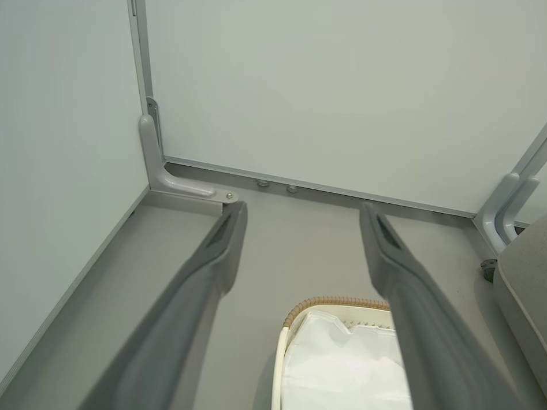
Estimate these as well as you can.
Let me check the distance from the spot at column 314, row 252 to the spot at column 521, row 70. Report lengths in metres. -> 0.657m
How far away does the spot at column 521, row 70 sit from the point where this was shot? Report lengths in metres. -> 0.590m
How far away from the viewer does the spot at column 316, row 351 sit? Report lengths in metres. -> 0.464m
